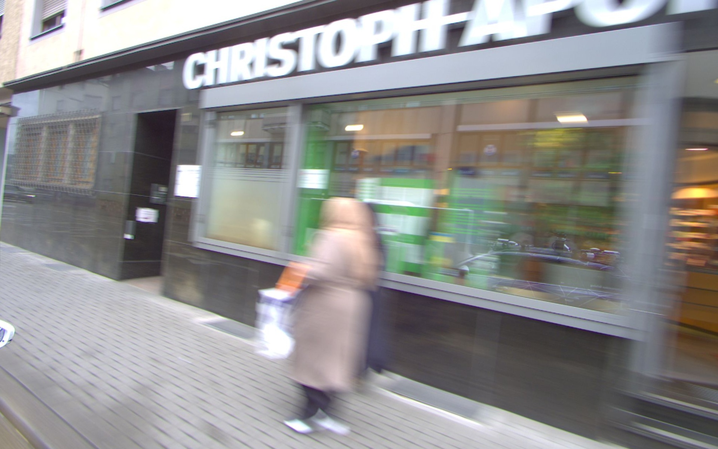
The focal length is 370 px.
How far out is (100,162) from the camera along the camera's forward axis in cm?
688

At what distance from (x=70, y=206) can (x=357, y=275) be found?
7757 millimetres

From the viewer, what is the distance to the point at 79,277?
6851 mm

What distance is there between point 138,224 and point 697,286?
29.1 feet

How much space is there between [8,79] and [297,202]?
35.0ft

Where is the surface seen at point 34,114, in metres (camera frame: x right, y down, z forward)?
(-7.57, -2.69, 8.56)

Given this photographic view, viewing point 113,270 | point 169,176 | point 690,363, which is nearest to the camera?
point 690,363

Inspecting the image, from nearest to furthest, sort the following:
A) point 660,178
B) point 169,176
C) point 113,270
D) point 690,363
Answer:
point 660,178 < point 690,363 < point 113,270 < point 169,176

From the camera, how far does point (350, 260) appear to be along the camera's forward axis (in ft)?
7.93

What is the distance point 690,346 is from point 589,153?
3979 millimetres

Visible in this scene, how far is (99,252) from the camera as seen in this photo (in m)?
6.75

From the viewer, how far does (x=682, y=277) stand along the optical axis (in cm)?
529

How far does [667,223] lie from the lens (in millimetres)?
3351

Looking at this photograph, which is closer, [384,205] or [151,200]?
[384,205]

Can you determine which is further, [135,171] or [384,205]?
[135,171]

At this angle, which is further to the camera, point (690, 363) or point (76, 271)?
point (76, 271)

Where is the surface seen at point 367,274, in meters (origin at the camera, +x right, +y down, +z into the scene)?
(0.04, 0.26, 2.53)

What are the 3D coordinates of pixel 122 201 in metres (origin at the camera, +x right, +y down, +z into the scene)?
(-4.14, -0.56, 6.41)

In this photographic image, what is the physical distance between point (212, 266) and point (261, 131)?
8.98ft

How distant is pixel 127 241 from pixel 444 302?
5749mm

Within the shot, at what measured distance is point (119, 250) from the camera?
633 centimetres

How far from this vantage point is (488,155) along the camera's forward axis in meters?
3.90

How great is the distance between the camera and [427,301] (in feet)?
11.3
